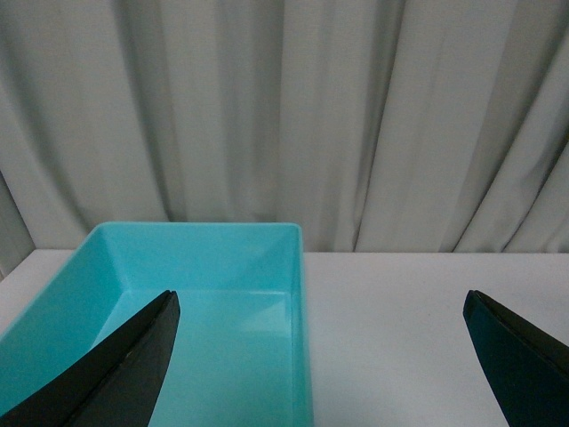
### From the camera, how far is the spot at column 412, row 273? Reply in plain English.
About 513mm.

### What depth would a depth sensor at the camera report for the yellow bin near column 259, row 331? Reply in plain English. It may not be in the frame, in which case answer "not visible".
not visible

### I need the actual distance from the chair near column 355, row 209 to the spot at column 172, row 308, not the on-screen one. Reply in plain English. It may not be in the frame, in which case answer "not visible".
not visible

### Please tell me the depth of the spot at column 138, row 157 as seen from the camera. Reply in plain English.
Approximately 440mm.

